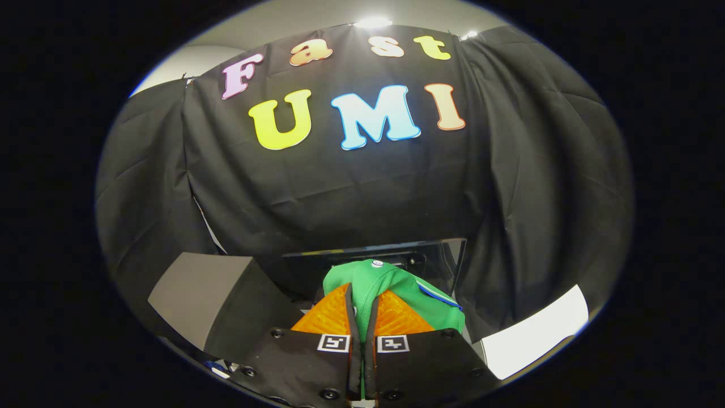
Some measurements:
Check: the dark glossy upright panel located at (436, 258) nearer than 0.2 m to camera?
no

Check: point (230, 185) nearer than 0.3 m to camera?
no

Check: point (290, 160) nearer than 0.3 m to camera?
no

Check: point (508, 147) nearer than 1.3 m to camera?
yes

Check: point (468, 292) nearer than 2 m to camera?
yes

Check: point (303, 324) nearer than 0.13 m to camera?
yes

